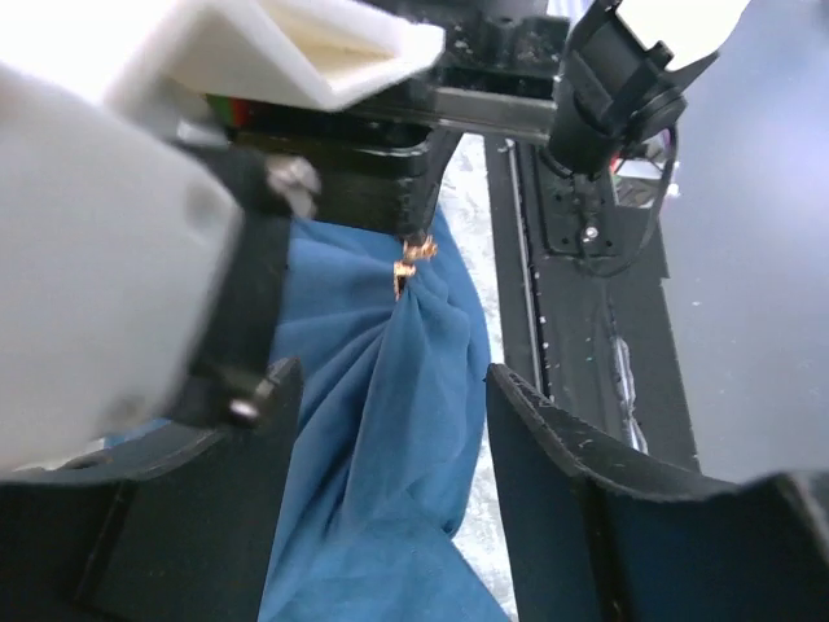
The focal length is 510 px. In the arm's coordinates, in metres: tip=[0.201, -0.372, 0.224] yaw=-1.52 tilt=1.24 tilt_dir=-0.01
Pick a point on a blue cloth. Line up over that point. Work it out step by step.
Blue cloth: at (386, 447)
Where the gripper would land: (373, 407)
Error right in the picture ~ 0.006 m
Error up in the picture ~ -0.014 m
Picture right, in the arm's axes = (cos(yaw), sin(yaw)) = (cos(-1.52), sin(-1.52)) = (0.051, -0.999)
Picture up, in the arm's axes = (-sin(yaw), cos(yaw)) = (0.999, 0.051)
Move = error right * picture right + error up * picture up = 0.006 * (0.051, -0.999) + (-0.014) * (0.999, 0.051) = (-0.014, -0.007) m
Target = tip + move = (0.201, -0.372) + (-0.014, -0.007) = (0.187, -0.379) m
Distance to move = sqrt((-0.014)**2 + (-0.007)**2) = 0.016 m
Lined up already (within 0.02 m)? 0.016 < 0.02, so yes
